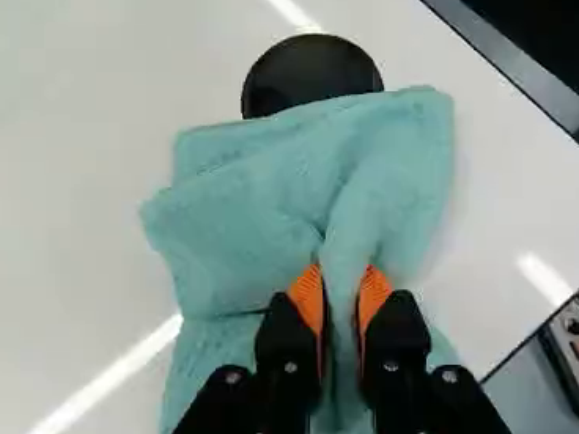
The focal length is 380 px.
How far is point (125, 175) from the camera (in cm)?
23.1
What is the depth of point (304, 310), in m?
0.14
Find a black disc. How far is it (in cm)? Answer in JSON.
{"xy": [307, 68], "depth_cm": 23.5}
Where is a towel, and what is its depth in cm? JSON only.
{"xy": [339, 184], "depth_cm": 19.4}
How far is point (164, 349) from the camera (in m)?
0.21
